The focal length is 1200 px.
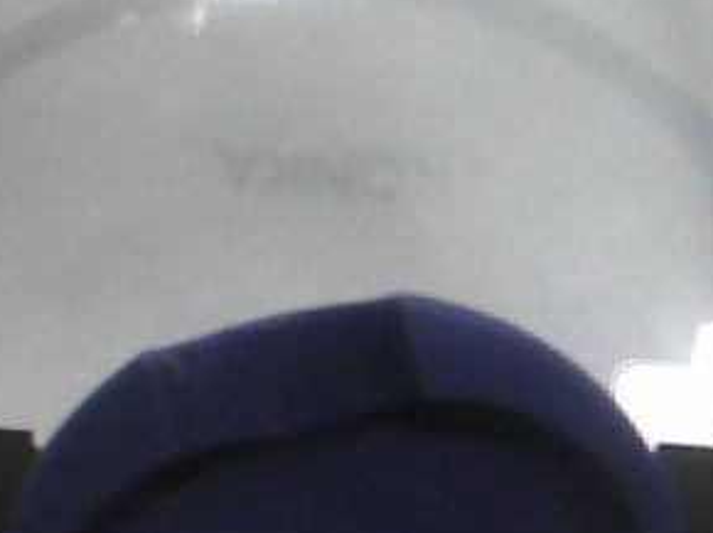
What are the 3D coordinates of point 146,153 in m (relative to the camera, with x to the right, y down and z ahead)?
(-0.032, -0.017, 0.181)

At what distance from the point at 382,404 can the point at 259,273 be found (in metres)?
0.104

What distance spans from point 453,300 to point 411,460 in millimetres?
104

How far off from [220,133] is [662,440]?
0.278 feet

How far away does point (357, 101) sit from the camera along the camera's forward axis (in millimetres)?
182

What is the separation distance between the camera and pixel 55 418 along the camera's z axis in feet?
0.611

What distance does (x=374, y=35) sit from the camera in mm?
181

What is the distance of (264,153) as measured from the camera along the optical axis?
182 mm

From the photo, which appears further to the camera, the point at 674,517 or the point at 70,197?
the point at 70,197

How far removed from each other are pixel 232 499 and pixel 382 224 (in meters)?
0.105

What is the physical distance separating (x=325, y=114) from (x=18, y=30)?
0.047 m

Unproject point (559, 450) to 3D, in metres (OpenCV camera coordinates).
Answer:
(0.014, 0.013, 0.085)

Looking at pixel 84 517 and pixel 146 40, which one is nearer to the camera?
pixel 84 517

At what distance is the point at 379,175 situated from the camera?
184 mm

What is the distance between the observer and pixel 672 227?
18.9 cm

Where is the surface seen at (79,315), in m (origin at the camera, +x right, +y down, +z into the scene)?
(-0.042, 0.007, 0.184)

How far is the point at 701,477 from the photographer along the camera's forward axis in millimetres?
103

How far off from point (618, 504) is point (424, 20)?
109 millimetres

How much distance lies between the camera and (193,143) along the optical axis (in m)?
0.181

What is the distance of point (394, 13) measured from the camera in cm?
18.0

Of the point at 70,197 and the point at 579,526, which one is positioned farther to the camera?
the point at 70,197
